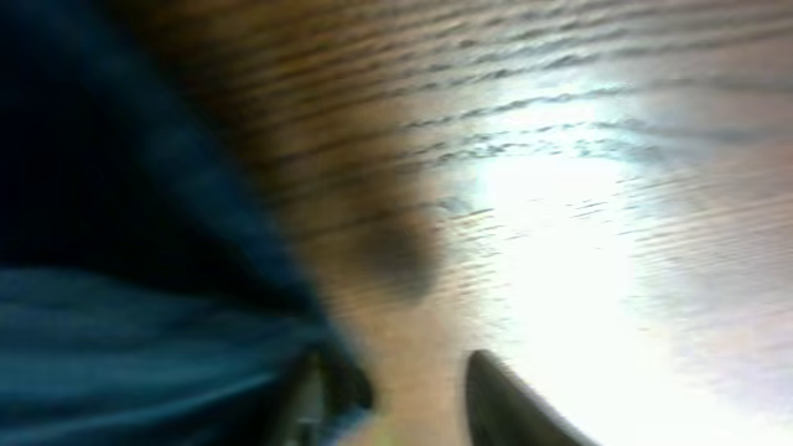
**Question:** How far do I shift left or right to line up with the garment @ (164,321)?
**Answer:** 5.2 cm left

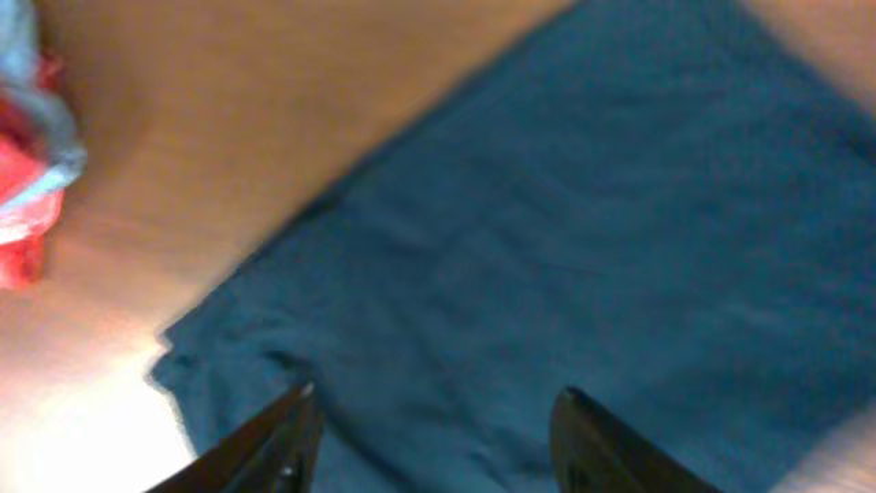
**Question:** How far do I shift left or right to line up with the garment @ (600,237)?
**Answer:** 10.3 cm right

